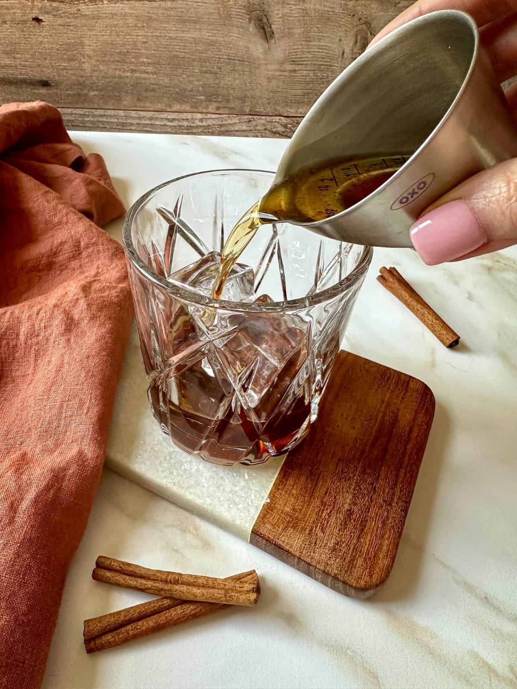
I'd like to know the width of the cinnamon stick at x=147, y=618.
1 centimeter.
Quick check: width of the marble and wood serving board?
10 centimeters.
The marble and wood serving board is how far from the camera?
38 centimeters.
